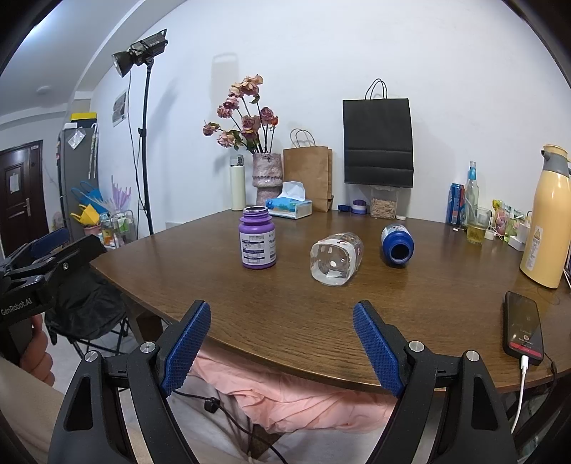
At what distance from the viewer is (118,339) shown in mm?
891

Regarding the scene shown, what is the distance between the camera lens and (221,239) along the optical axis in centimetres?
53.7

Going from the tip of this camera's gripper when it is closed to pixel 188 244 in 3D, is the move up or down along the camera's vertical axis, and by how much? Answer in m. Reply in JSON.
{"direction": "up", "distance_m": 0.032}

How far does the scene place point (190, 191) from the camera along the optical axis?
49.42 inches

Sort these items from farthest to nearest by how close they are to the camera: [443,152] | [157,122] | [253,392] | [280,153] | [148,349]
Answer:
[157,122], [280,153], [443,152], [253,392], [148,349]

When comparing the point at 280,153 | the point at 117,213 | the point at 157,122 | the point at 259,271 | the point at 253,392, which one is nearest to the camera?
the point at 253,392

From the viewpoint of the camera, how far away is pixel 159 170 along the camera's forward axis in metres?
1.34

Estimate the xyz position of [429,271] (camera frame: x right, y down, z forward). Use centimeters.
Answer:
(27.1, 5.4, 33.5)

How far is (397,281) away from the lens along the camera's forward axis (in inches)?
12.26

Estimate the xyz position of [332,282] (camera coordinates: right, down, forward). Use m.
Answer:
(0.073, 0.058, 0.312)

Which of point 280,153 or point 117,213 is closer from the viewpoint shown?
point 280,153

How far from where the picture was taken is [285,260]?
406 mm

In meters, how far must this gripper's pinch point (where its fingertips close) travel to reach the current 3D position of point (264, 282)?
0.20

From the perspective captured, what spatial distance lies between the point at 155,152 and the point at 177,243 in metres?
1.23

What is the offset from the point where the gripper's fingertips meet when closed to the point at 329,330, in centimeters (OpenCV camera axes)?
(5.1, 5.9, 9.2)

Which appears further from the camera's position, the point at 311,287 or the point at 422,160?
the point at 422,160

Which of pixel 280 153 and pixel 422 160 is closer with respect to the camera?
pixel 422 160

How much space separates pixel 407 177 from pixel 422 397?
74.1 centimetres

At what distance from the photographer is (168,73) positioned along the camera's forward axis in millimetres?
1071

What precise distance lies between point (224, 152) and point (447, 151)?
3.489 feet

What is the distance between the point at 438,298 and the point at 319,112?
2.770ft

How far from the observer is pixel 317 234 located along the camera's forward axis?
0.56 meters

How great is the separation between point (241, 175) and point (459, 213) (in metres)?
0.90

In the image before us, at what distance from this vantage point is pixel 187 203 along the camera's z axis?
129.2 cm

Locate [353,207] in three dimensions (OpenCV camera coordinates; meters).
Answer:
(0.285, -0.139, 0.837)

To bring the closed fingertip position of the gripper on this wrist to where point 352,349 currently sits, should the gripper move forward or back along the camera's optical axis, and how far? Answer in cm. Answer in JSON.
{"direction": "forward", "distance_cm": 6.3}

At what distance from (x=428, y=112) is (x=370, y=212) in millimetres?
499
